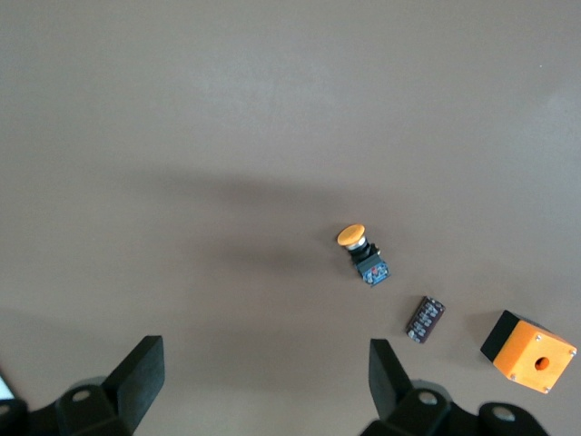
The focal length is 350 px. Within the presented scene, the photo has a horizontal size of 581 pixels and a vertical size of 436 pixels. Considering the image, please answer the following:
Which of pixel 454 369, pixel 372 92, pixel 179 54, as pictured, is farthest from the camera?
pixel 454 369

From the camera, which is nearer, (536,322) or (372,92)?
(372,92)

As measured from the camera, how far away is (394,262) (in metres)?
0.489

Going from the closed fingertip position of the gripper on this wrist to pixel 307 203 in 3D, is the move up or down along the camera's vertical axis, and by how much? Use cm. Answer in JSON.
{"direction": "up", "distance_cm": 8.1}

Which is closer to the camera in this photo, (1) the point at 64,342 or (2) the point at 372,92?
(2) the point at 372,92

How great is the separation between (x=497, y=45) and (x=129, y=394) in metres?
0.517

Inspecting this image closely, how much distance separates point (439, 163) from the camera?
1.511 feet

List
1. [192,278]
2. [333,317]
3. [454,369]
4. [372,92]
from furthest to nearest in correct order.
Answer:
[454,369]
[333,317]
[192,278]
[372,92]

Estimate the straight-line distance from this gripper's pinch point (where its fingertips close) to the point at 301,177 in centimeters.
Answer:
30.9

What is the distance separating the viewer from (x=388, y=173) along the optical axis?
1.502ft

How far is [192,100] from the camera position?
41.8 centimetres

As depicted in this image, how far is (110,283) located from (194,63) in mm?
302

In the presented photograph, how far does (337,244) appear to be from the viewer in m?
0.476

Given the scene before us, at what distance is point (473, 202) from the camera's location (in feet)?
1.565

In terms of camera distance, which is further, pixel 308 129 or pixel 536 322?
pixel 536 322

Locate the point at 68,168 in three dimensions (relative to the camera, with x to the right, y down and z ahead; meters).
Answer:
(-0.273, -0.062, 0.425)

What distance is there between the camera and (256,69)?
1.363ft

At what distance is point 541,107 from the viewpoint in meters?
0.453

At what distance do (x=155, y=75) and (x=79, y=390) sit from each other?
382 mm

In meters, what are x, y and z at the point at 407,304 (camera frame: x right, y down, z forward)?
(0.165, 0.123, 0.507)

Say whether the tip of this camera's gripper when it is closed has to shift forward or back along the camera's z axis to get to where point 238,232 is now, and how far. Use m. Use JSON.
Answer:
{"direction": "forward", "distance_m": 0.297}

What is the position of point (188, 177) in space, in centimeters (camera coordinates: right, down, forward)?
(-13.1, -5.2, 43.9)

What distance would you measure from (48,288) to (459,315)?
0.575m

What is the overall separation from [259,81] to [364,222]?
224mm

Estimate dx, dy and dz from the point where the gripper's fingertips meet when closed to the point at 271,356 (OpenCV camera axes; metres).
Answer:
(-0.020, 0.139, 0.345)

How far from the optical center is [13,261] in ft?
1.462

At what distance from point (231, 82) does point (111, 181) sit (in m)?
0.192
